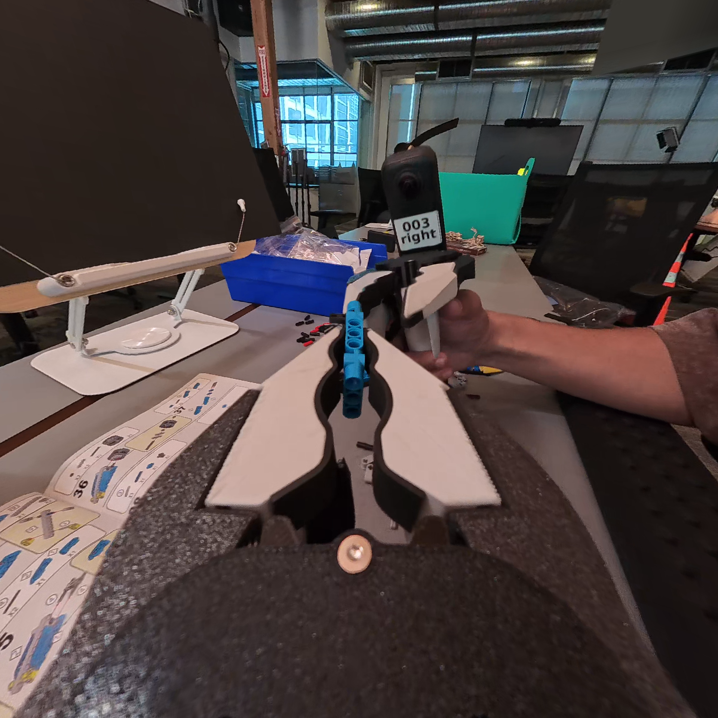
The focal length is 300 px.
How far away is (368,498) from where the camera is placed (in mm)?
249

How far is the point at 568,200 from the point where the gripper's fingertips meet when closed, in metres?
1.56

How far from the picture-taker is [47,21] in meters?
0.29

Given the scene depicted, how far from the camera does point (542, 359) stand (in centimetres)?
31.6

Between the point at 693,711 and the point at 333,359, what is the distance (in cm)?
24.3

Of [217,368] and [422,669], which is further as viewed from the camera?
[217,368]

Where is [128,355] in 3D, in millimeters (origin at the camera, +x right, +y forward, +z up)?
(-318, 415, 4)

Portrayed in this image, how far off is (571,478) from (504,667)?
0.30 metres

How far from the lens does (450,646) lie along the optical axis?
0.137 feet

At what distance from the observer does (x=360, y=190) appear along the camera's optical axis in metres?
3.21

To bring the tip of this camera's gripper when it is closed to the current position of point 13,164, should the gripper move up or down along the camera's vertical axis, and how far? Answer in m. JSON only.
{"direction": "up", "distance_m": 0.154}

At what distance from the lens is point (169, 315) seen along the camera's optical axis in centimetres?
52.6

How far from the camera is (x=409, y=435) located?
7.9 centimetres

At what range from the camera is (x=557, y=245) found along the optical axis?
1279mm

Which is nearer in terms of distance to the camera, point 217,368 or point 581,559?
point 581,559

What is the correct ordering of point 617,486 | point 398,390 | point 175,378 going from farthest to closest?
point 175,378
point 617,486
point 398,390

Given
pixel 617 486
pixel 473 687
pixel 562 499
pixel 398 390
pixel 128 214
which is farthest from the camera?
pixel 128 214

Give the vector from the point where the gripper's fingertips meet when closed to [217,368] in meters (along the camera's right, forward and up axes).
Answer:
(-0.190, 0.251, -0.027)

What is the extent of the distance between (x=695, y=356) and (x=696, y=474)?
11.1cm

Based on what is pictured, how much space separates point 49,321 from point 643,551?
2.81m

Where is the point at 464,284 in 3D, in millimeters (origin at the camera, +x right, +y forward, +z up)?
(273, 779, 192)

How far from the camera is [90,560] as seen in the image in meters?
0.19

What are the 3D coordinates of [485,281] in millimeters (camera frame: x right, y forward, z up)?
(342, 817, 211)

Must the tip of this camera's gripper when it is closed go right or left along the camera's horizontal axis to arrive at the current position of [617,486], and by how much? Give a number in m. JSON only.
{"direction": "right", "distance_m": 0.210}

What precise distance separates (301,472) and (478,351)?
0.889ft

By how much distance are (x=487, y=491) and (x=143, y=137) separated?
0.48 m

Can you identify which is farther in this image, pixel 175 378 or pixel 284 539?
pixel 175 378
